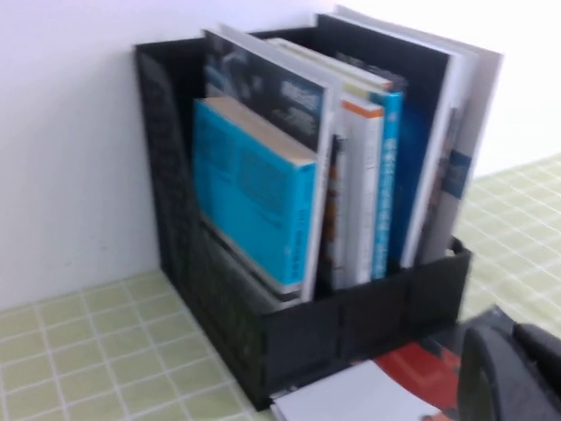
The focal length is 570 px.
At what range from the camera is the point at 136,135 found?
63.9 cm

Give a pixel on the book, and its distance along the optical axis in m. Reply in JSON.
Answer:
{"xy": [361, 408], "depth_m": 0.514}

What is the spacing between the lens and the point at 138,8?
0.582m

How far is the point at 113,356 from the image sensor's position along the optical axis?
23.00 inches

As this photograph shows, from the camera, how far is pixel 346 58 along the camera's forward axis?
23.65 inches

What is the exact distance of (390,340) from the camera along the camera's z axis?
575 millimetres

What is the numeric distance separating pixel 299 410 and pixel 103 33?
407 mm

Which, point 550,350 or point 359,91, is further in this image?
point 359,91

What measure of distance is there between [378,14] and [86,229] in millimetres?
434

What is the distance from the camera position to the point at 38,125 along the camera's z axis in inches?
23.00

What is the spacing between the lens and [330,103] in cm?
41.3

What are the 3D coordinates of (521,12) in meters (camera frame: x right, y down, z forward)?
(0.346, -0.284, 0.833)

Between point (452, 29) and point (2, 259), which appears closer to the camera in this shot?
point (2, 259)

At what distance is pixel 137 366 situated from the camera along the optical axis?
57.1 cm

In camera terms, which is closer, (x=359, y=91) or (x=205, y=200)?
(x=359, y=91)

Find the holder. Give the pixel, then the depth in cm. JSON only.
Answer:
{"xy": [361, 319], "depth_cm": 53.6}

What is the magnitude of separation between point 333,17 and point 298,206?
27.4 cm

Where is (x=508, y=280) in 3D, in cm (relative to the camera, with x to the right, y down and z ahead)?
(27.4, 8.5, 69.1)

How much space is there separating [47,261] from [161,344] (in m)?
0.168
